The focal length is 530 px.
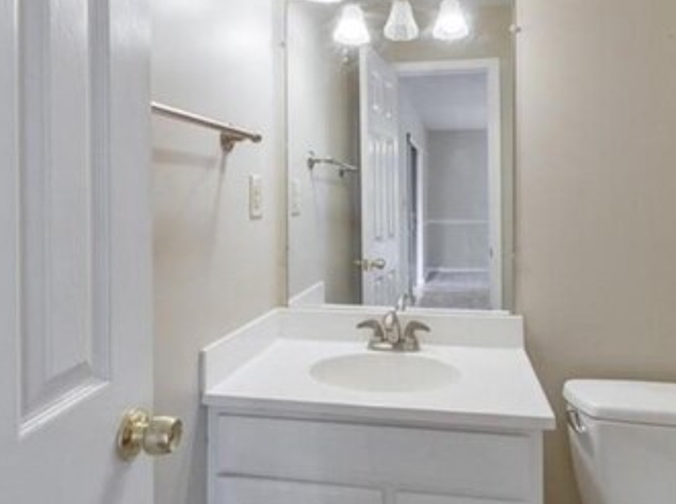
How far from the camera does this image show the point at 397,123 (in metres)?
1.63

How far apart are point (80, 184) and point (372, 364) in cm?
107

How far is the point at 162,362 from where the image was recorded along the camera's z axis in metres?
1.10

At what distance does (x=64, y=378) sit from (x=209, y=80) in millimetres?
865

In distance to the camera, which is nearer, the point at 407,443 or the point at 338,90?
the point at 407,443

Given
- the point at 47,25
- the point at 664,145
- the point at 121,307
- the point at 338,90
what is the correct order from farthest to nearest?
the point at 338,90 > the point at 664,145 > the point at 121,307 > the point at 47,25

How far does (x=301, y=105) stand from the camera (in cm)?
166

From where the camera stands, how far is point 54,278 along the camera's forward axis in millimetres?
535

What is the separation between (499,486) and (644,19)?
127 centimetres

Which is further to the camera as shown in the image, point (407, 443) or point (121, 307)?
point (407, 443)

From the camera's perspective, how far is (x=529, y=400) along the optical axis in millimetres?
1124

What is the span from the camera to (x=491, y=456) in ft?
3.57

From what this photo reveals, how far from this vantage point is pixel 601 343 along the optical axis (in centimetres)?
146

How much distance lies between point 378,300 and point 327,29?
87cm

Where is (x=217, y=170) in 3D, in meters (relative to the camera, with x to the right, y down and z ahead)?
(-0.28, -0.20, 1.31)

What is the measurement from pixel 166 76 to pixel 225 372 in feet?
2.26

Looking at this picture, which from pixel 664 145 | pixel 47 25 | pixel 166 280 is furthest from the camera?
pixel 664 145

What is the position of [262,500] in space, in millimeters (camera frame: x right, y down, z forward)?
(-155, 540, 1236)

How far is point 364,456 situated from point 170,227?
625 millimetres

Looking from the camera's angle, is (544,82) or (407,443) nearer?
(407,443)

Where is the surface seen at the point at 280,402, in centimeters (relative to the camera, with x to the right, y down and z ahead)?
(-11, 32, 120)

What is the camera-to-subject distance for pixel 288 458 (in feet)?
4.01

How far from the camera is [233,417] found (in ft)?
4.13
